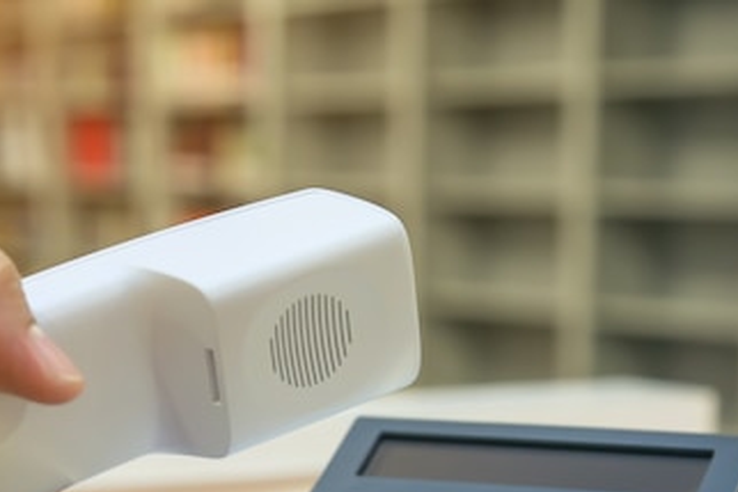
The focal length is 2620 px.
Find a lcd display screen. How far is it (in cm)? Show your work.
Location: (539, 467)
Edge pixels: (370, 458), (704, 472)
Apparent size = √((704 − 370)² + (472 − 458)²) = 334 px
Physical size ≈ 7.9 cm
Depth = focal length × physical size ÷ apparent size = 2620 × 7.9 ÷ 334 = 62.0 cm
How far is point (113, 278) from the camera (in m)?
0.537
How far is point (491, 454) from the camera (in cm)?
62.8
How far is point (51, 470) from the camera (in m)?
0.535
